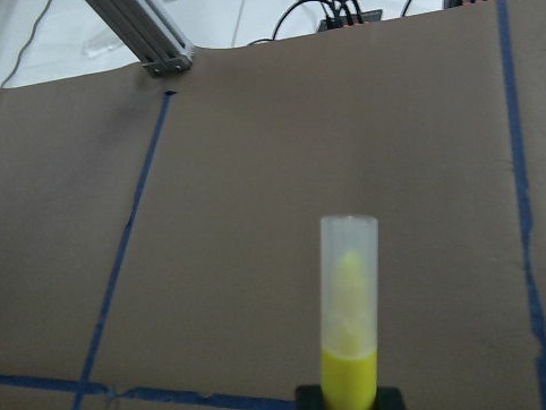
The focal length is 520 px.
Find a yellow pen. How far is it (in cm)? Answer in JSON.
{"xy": [348, 235], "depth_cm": 13.9}
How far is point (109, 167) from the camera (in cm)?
63.4
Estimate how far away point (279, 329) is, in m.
0.45
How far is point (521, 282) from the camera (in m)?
0.40
